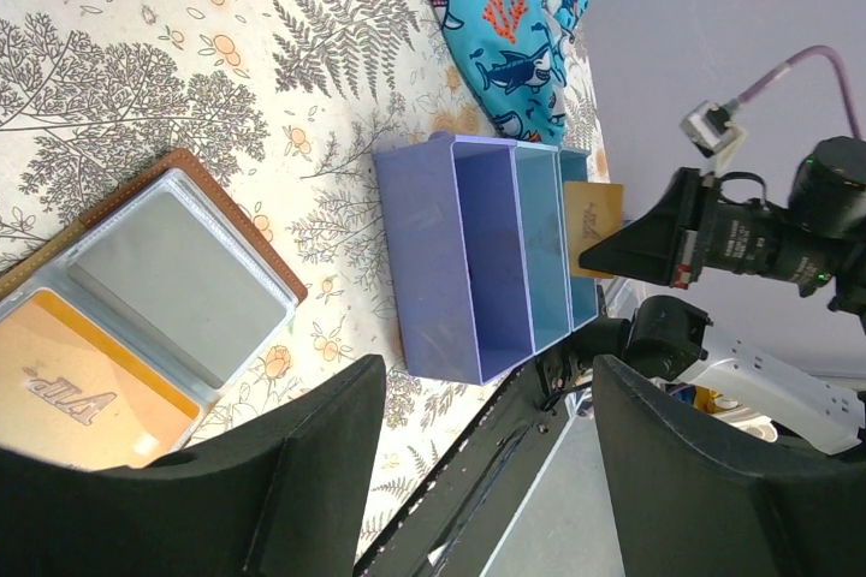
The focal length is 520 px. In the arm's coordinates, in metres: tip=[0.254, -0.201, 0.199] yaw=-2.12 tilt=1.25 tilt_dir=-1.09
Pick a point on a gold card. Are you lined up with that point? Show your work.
Gold card: at (592, 198)
Going straight down, the gripper lands at: (181, 347)
Gap right in the image ≈ 0.304 m
Gap up in the image ≈ 0.128 m
Image right, in the arm's axes = (cos(yaw), sin(yaw)) = (cos(-2.12), sin(-2.12)) = (-0.522, -0.853)
Image up, in the arm's axes = (-sin(yaw), cos(yaw)) = (0.853, -0.522)
Move = gap right · image right + gap up · image up = 0.304 · (-0.522, -0.853) + 0.128 · (0.853, -0.522) = (-0.050, -0.326) m
New position = tip + move = (0.254, -0.201) + (-0.050, -0.326) = (0.204, -0.527) m
Length of the move = √((-0.050)² + (-0.326)²) = 0.330 m
Lined up (within 0.02 m)? 0.330 ≥ 0.02, so no
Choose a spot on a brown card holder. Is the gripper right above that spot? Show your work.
Brown card holder: at (182, 161)
Going straight down, the gripper lands at: (181, 347)
Gap right in the image ≈ -0.002 m
Gap up in the image ≈ 0.090 m
Image right, in the arm's axes = (cos(yaw), sin(yaw)) = (cos(-2.12), sin(-2.12)) = (-0.522, -0.853)
Image up, in the arm's axes = (-sin(yaw), cos(yaw)) = (0.853, -0.522)
Move = gap right · image right + gap up · image up = -0.002 · (-0.522, -0.853) + 0.090 · (0.853, -0.522) = (0.078, -0.045) m
New position = tip + move = (0.254, -0.201) + (0.078, -0.045) = (0.332, -0.246) m
Length of the move = √(0.078² + (-0.045)²) = 0.090 m
Lined up (within 0.02 m)? 0.090 ≥ 0.02, so no
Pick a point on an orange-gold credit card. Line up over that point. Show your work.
Orange-gold credit card: at (85, 411)
Going straight down, the gripper lands at: (181, 347)
Gap right in the image ≈ -0.035 m
Gap up in the image ≈ -0.026 m
Image right, in the arm's axes = (cos(yaw), sin(yaw)) = (cos(-2.12), sin(-2.12)) = (-0.522, -0.853)
Image up, in the arm's axes = (-sin(yaw), cos(yaw)) = (0.853, -0.522)
Move = gap right · image right + gap up · image up = -0.035 · (-0.522, -0.853) + (-0.026) · (0.853, -0.522) = (-0.004, 0.043) m
New position = tip + move = (0.254, -0.201) + (-0.004, 0.043) = (0.250, -0.158) m
Length of the move = √((-0.004)² + 0.043²) = 0.043 m
Already lined up (within 0.02 m)? 0.043 ≥ 0.02, so no
